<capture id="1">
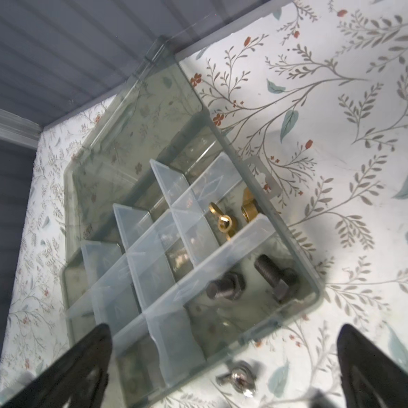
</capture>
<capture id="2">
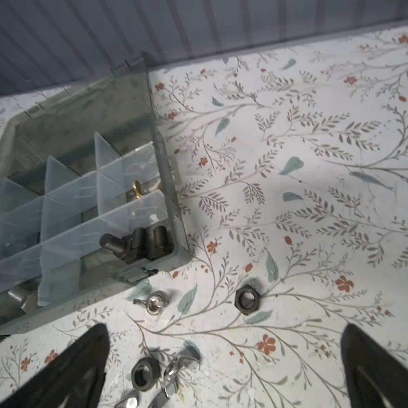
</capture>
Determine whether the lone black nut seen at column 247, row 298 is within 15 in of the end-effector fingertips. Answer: yep
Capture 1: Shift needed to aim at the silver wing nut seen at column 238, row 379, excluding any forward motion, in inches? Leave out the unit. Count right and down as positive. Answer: (0.4, 5.7)
